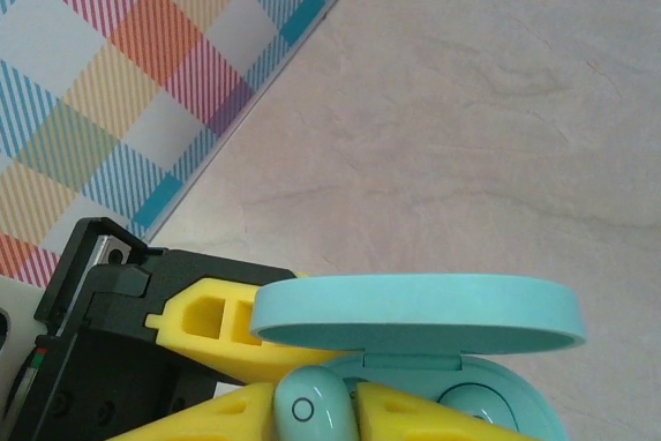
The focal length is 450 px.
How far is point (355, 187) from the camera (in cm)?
47.0
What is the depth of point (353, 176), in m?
0.476
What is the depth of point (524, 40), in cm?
43.9
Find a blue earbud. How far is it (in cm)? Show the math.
Location: (314, 412)
Edges: (278, 433), (356, 421)
Span in the image = √((356 − 278)² + (433 − 421)²) = 79 px
True span ≈ 1.4 cm
Distance from the camera = focal length × true span ÷ span in the image = 450 × 1.4 ÷ 79 = 8.0 cm
